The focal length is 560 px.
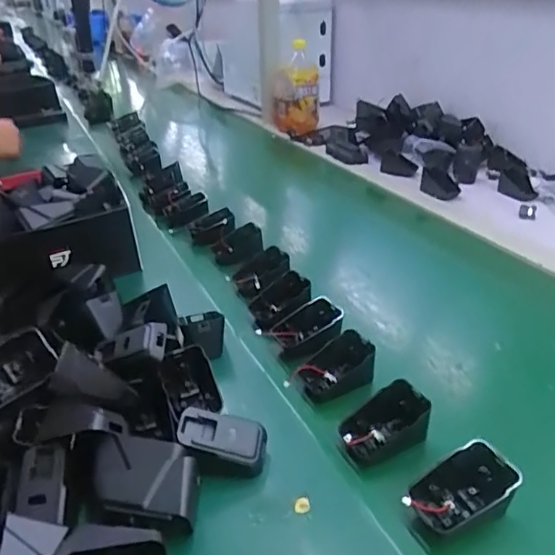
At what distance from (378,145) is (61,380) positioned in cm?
87.4

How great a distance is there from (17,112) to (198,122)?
0.576 metres

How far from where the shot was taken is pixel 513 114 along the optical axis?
1559mm

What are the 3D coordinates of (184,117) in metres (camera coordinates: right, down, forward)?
(-0.324, -0.559, 1.954)

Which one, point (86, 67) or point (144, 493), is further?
point (86, 67)

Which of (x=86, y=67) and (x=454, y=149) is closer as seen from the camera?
(x=454, y=149)

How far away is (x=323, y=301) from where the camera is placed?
1.920 ft

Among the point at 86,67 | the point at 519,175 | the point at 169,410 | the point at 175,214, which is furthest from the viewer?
the point at 86,67

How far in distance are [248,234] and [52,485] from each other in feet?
1.421

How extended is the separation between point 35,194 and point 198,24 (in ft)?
4.694

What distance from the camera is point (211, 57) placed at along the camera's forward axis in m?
2.025

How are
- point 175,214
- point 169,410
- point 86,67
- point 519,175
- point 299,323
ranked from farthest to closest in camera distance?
point 86,67 > point 519,175 > point 175,214 > point 299,323 > point 169,410

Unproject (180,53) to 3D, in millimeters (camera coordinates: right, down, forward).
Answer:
(-363, -838, 2104)

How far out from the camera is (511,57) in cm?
144.4

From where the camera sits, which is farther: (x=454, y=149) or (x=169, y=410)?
(x=454, y=149)

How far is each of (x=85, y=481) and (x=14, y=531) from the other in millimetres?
71

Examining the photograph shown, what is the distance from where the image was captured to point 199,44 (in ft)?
6.331

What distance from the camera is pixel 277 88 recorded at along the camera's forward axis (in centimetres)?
135.3

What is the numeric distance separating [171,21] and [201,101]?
740 millimetres

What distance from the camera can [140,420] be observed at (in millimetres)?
465

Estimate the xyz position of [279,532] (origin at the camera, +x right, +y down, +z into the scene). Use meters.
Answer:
(0.001, 0.172, 0.377)

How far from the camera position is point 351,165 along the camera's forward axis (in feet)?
3.712

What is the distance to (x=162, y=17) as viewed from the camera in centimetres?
241.1
